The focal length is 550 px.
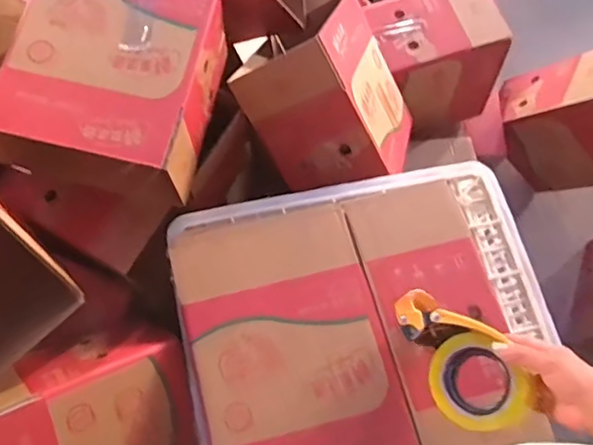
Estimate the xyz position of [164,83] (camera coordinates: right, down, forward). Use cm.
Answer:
(-17.4, -18.3, 71.0)

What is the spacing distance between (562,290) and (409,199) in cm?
92.7

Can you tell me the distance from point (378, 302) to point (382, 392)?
0.386 ft

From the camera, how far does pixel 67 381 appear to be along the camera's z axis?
2.181 feet

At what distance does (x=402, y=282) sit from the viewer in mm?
787

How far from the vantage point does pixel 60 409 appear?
655mm

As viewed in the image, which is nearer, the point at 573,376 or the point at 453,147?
the point at 573,376

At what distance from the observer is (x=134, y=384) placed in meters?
0.70

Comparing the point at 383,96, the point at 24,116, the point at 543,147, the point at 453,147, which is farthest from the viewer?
the point at 543,147

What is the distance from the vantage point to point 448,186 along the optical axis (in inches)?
34.00

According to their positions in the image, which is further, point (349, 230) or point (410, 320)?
point (349, 230)

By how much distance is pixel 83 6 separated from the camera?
0.74 m

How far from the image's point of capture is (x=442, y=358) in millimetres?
681

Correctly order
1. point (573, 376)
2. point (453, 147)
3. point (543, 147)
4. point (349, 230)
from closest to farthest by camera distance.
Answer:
1. point (573, 376)
2. point (349, 230)
3. point (453, 147)
4. point (543, 147)

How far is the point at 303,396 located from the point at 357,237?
0.23m

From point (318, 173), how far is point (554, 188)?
827mm

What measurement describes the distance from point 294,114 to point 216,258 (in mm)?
270

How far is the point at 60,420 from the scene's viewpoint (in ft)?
2.15

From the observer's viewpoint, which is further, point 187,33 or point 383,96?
point 383,96

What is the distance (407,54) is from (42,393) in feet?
2.95

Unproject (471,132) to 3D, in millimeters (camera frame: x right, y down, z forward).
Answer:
(414, -215, 1371)

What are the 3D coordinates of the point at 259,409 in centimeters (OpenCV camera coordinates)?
(-4.9, 23.8, 70.6)

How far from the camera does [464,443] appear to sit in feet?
2.31
